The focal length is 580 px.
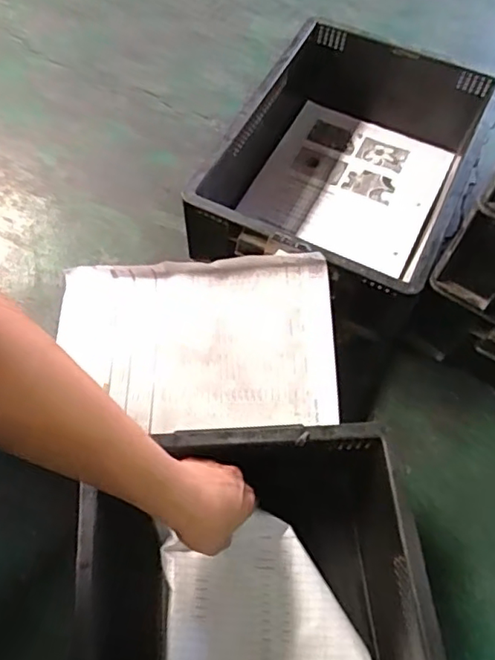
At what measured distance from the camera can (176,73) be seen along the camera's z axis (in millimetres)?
817

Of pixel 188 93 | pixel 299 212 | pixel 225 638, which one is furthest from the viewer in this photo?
pixel 188 93

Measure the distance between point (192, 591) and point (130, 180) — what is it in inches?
19.37

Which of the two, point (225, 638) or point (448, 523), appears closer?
point (225, 638)

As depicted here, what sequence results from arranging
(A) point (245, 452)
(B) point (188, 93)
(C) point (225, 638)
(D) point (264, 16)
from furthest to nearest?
(D) point (264, 16) > (B) point (188, 93) > (A) point (245, 452) > (C) point (225, 638)

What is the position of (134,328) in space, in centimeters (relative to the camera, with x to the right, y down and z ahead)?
(-12.4, -0.2, 62.0)

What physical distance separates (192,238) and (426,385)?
0.286 meters

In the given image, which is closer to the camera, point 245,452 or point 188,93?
point 245,452

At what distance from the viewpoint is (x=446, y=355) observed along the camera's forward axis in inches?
24.36

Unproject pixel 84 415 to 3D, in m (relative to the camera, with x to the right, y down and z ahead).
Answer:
(-0.091, 0.047, 0.316)

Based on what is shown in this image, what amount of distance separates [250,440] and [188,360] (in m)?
0.163

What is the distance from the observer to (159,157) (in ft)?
2.456

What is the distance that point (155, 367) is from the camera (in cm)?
60.6

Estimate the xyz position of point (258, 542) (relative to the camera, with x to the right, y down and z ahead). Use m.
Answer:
(0.008, 0.180, 0.490)

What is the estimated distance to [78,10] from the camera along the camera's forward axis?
0.874 meters

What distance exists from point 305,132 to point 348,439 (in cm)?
47.7

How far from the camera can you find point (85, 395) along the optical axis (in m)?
0.314

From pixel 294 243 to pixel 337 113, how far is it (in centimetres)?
34.3

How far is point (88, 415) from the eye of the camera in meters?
0.317

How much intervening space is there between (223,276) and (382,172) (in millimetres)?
299

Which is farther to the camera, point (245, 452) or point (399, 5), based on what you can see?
point (399, 5)

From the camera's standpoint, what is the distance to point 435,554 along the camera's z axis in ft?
1.750

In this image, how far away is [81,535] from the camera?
0.415m
